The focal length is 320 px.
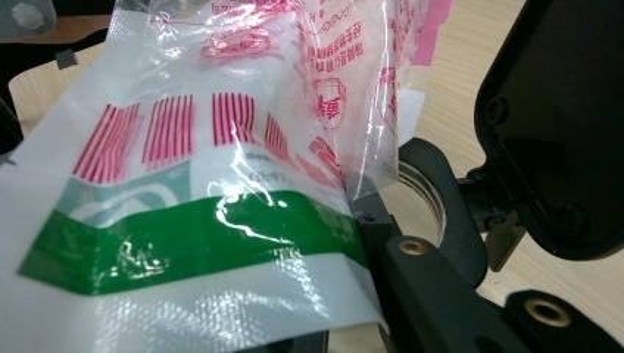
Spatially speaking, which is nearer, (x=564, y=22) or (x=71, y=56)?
(x=564, y=22)

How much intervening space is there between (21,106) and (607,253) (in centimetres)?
47.5

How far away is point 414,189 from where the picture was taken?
0.14m

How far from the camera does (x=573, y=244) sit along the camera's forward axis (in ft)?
0.29

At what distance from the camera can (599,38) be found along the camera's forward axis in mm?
82

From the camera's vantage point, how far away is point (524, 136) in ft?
0.36

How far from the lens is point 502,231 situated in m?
0.12

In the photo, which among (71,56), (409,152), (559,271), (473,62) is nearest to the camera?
(409,152)

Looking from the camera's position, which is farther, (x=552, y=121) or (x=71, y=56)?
(x=71, y=56)

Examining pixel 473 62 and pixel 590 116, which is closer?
pixel 590 116

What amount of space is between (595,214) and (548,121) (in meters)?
0.03

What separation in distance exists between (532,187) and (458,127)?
0.17m

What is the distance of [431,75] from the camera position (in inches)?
12.34

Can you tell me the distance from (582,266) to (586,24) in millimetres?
156

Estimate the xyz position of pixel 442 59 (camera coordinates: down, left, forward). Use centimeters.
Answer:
(-12.1, -13.5, 32.9)

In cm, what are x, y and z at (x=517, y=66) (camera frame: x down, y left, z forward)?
(-3.8, -7.2, 11.1)

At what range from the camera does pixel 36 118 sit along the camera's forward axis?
326mm

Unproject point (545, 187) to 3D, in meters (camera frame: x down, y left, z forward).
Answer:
(0.004, -0.074, 0.101)

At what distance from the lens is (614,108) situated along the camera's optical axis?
0.08 meters

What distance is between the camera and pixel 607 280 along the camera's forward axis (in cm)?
17.6

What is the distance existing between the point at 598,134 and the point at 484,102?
0.157ft

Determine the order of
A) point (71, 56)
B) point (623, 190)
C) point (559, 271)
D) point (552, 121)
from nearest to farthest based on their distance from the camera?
point (623, 190)
point (552, 121)
point (559, 271)
point (71, 56)

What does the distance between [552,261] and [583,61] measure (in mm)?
143
